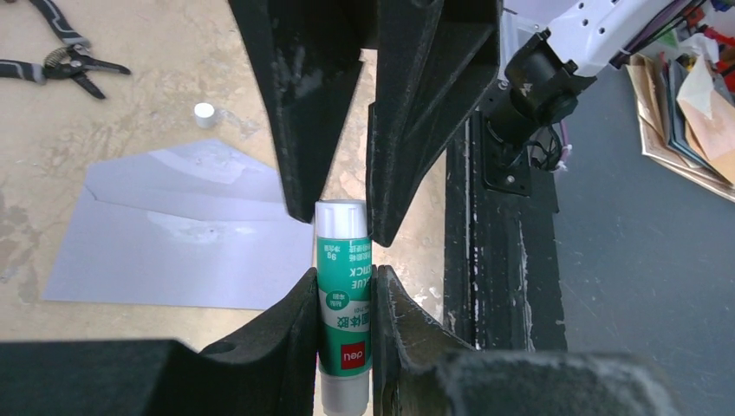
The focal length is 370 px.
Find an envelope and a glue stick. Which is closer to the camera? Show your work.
Envelope: pixel (185, 237), depth ~ 35.3 cm
Glue stick: pixel (343, 242), depth ~ 12.1 cm
Depths: 12.1 < 35.3
Answer: glue stick
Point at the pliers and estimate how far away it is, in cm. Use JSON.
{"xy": [68, 62], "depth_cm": 39.3}
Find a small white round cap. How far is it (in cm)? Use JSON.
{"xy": [205, 114], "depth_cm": 39.7}
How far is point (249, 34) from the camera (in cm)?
11.4
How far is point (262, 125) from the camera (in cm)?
43.5
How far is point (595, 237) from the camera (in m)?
0.49
